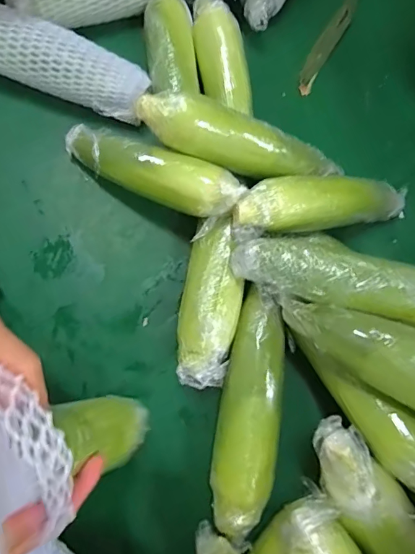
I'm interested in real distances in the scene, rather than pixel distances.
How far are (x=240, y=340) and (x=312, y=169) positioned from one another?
0.19 m

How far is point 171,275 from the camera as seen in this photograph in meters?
0.47

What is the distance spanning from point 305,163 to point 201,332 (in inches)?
7.95

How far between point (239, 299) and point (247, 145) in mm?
149

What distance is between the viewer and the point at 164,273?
46.6cm

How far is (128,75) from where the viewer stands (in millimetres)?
433

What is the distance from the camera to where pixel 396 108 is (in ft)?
1.72

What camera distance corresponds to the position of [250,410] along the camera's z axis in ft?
1.33

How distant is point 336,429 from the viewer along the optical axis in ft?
1.25

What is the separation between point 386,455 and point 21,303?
361 mm

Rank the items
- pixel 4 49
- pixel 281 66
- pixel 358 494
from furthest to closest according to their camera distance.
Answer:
pixel 281 66
pixel 4 49
pixel 358 494

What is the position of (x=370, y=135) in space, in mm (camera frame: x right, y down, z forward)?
(192, -173, 522)

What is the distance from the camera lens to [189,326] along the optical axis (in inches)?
16.29

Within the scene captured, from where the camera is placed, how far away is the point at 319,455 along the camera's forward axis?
377mm

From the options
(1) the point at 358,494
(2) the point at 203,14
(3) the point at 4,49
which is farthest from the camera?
(2) the point at 203,14

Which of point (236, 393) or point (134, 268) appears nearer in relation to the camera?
point (236, 393)

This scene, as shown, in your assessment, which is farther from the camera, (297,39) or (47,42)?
(297,39)

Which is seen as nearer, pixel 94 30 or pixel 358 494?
pixel 358 494

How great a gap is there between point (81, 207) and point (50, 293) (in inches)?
3.97

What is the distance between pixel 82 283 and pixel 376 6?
50.8cm

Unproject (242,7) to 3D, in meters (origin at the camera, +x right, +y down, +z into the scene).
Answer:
(0.042, -0.332, 0.496)

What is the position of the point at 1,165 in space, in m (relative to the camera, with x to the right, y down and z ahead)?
(-0.242, -0.131, 0.463)

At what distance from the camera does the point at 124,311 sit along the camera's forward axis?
1.500ft
